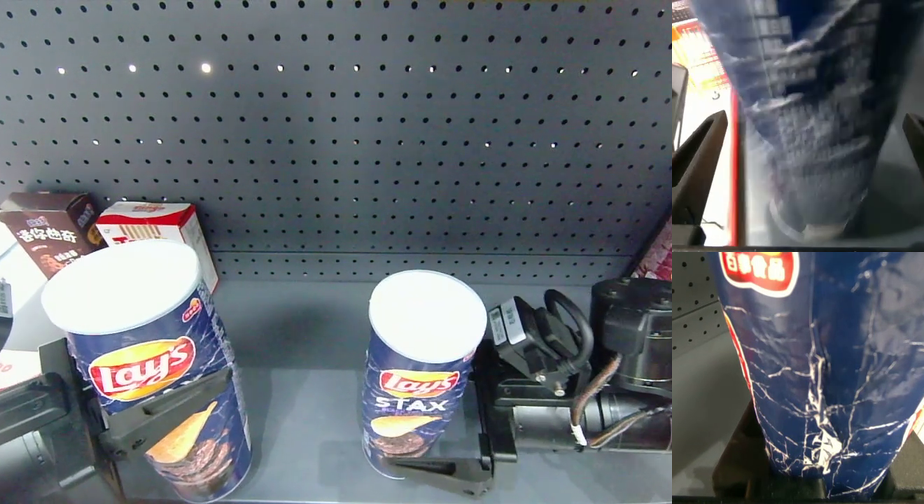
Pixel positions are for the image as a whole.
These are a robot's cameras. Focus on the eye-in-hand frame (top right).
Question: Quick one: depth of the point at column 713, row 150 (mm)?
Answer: About 101 mm

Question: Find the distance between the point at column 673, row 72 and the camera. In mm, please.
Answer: About 478 mm

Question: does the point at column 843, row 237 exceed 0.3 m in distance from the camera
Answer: No

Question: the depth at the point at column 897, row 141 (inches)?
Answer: About 8.0 in

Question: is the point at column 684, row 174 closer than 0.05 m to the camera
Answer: No

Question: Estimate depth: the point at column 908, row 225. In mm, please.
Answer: About 164 mm

